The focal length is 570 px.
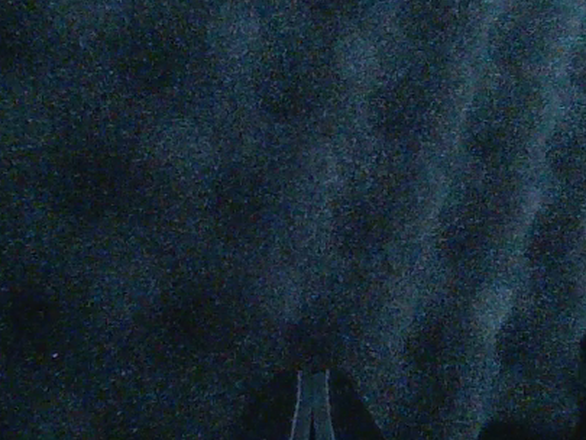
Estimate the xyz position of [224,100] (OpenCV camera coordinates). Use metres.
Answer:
(-0.014, -0.024, 0.113)

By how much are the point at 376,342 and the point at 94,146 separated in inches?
2.68

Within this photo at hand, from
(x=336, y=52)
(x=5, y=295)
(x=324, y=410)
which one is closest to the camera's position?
(x=324, y=410)

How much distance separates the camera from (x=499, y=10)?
0.13 m

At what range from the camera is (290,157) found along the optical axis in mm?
116

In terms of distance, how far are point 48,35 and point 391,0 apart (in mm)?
71

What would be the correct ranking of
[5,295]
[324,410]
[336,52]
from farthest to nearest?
[336,52]
[5,295]
[324,410]

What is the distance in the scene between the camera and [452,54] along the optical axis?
0.420 feet

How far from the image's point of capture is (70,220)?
4.06 inches

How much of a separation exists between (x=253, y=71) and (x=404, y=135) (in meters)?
0.04

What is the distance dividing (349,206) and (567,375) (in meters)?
0.07

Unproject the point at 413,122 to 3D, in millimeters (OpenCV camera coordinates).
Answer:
(27, -22, 124)

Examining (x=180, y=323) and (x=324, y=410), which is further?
(x=180, y=323)

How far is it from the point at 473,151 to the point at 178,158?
6.7cm

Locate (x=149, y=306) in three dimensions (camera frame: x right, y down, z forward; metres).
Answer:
(-0.026, 0.016, 0.106)

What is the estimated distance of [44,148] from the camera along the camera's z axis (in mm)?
102

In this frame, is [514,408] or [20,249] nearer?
[20,249]

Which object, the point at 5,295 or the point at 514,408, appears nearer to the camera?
the point at 5,295

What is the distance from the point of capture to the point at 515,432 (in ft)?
0.41

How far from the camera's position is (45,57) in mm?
103

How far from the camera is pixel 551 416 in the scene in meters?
0.13

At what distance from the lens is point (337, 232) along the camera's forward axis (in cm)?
11.8

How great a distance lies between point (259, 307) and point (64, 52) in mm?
60
